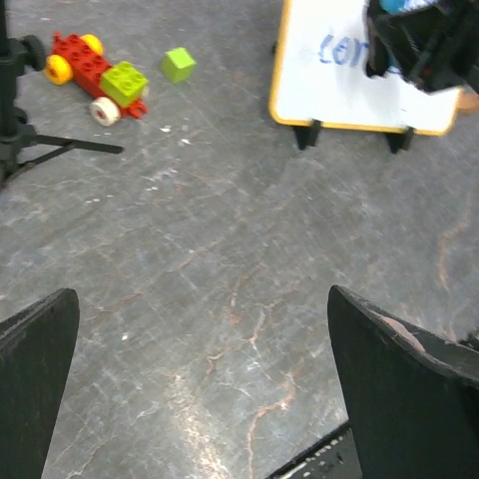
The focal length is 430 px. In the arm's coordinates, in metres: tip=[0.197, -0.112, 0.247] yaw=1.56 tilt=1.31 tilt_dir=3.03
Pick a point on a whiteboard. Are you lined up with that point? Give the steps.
Whiteboard: pixel (324, 90)
Where the gripper would land, going straight down: (106, 373)
Error right in the picture ≈ 0.221 m
Error up in the picture ≈ 0.321 m
Picture right, in the arm's axes = (cos(yaw), sin(yaw)) = (cos(1.56), sin(1.56)) = (0.011, 1.000)
Picture up, in the arm's axes = (-sin(yaw), cos(yaw)) = (-1.000, 0.011)
Move = error right × picture right + error up × picture up = 0.221 × (0.011, 1.000) + 0.321 × (-1.000, 0.011) = (-0.319, 0.225) m
New position = tip + move = (0.197, -0.112) + (-0.319, 0.225) = (-0.122, 0.113) m
Distance to move = √((-0.319)² + 0.225²) = 0.390 m
Lined up (within 0.02 m)? 0.390 ≥ 0.02, so no
